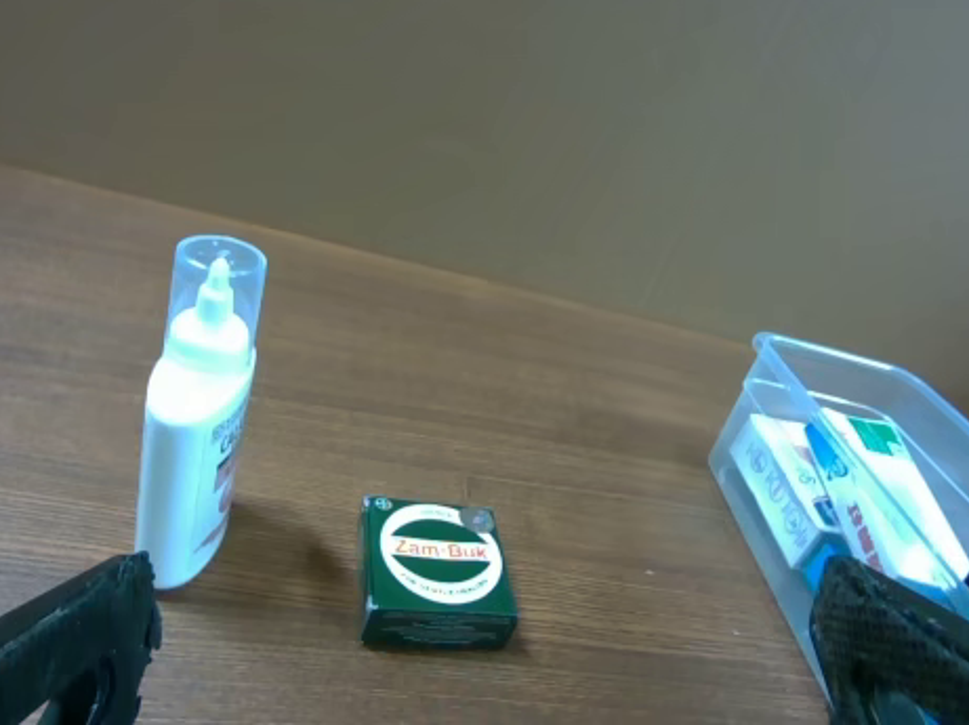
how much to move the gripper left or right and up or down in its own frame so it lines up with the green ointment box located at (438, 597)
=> 2.1 cm to the left, then 14.3 cm down
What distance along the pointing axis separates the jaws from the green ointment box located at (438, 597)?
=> 13.6 cm
